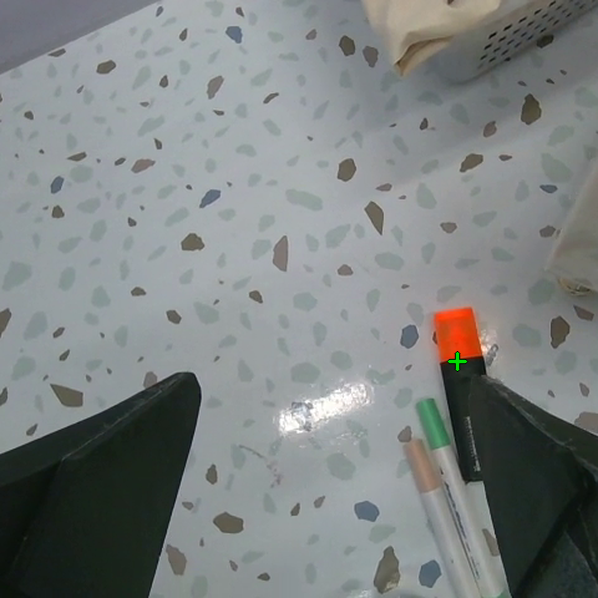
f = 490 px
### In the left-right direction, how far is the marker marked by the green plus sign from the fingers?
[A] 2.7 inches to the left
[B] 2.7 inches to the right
[B]

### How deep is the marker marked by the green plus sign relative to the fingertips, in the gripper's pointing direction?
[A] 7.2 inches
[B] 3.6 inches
[B]

